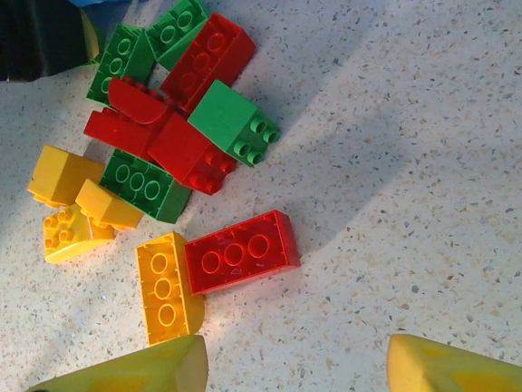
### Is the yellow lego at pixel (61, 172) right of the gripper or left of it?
left

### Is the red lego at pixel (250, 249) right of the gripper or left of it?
left

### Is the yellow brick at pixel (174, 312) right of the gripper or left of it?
left

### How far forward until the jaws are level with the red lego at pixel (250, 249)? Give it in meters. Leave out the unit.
0.10

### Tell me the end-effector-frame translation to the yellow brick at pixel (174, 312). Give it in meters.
0.07 left / 0.07 down / 0.10 forward

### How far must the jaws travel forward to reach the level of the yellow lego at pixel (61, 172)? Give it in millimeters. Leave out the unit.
176

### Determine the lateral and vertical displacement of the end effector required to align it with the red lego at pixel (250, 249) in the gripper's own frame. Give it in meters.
0.02 left / 0.03 down

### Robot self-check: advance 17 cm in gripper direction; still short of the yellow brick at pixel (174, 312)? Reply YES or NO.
NO

